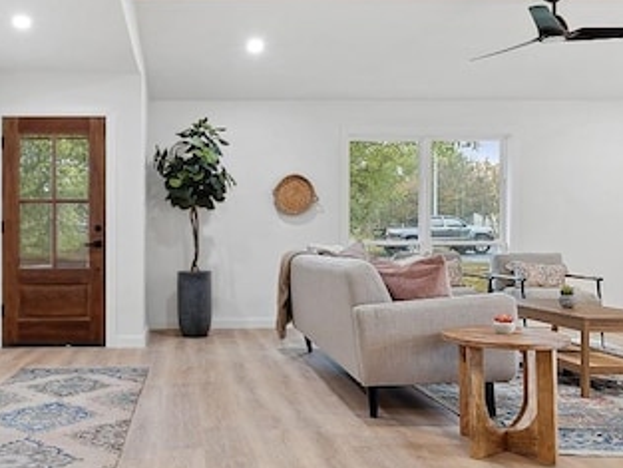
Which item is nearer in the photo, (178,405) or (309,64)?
(178,405)

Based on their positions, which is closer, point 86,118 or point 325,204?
point 86,118

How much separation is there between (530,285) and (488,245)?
1.17 metres

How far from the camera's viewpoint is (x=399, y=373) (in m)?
3.59

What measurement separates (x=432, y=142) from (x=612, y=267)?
2.30m

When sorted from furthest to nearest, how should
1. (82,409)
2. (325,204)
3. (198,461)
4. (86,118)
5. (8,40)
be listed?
(325,204) > (86,118) > (8,40) > (82,409) > (198,461)

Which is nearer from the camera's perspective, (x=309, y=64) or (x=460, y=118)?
(x=309, y=64)

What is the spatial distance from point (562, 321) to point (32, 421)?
3.22m

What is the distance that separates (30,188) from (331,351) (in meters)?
2.99

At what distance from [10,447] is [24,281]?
112 inches

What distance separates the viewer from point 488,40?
6278 mm

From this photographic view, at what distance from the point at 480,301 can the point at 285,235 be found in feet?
11.9

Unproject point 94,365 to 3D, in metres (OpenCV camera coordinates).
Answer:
(-1.61, 0.98, 4.76)

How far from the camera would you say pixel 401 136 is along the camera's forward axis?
7445mm

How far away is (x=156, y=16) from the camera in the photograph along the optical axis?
206 inches

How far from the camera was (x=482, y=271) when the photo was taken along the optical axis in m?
7.63

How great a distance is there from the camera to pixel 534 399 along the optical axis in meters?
3.44

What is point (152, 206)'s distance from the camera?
6690 millimetres

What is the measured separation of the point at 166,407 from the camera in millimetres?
3670

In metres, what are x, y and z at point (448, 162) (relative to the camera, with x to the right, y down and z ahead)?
(1.43, -0.77, 7.60)

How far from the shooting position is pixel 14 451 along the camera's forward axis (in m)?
2.79

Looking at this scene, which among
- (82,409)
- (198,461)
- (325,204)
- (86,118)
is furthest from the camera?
(325,204)

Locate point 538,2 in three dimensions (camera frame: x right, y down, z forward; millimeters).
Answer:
(1738, -1822, 5680)
